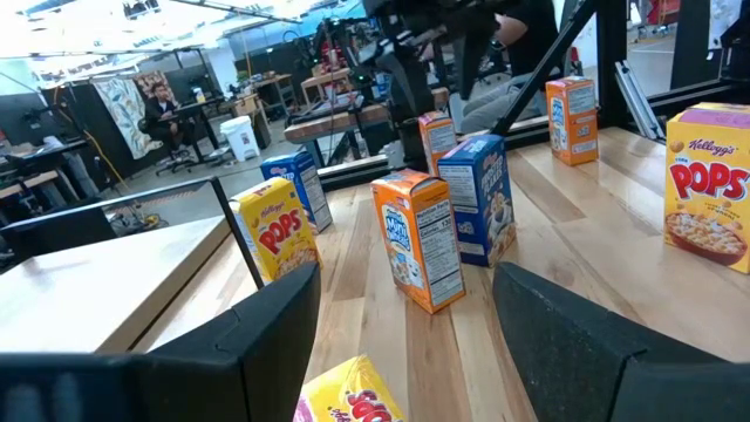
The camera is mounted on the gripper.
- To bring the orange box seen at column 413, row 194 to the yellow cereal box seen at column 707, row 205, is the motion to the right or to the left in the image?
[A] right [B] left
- A
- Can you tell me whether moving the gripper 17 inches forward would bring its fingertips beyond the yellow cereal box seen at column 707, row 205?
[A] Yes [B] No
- A
